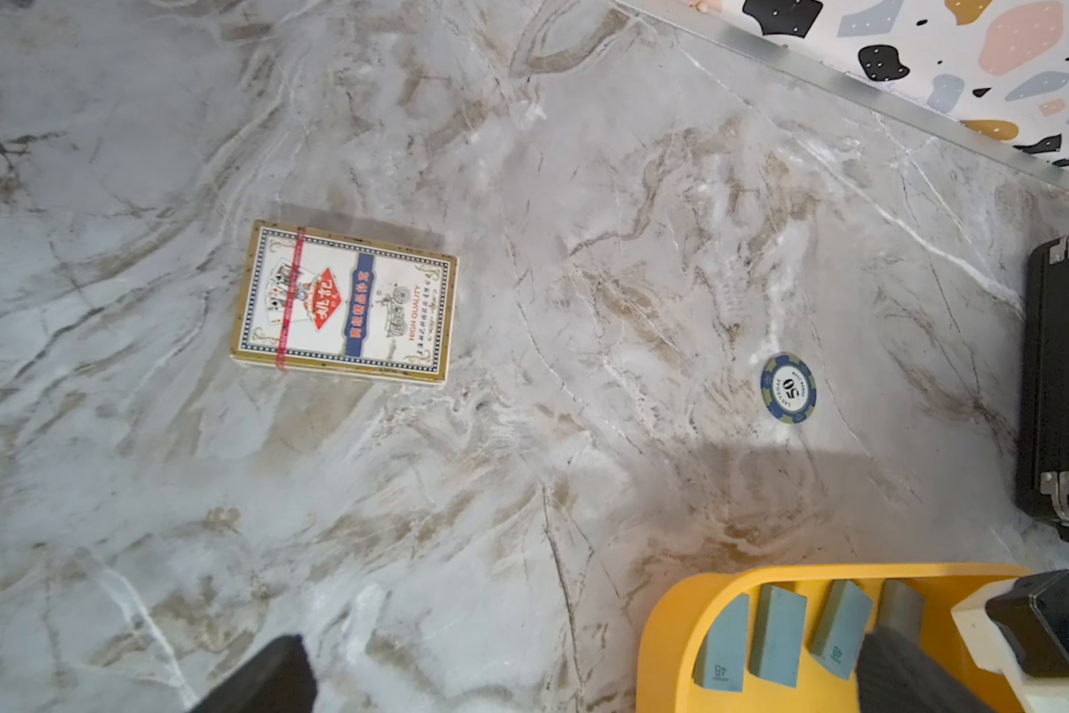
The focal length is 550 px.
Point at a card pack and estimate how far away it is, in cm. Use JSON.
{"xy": [347, 302], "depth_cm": 24.5}
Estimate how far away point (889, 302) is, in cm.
38.2
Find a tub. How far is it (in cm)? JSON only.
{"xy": [665, 684], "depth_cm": 23.5}
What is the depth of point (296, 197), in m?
0.264
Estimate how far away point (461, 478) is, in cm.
26.5
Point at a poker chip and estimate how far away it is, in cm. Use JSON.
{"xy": [787, 387], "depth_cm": 33.6}
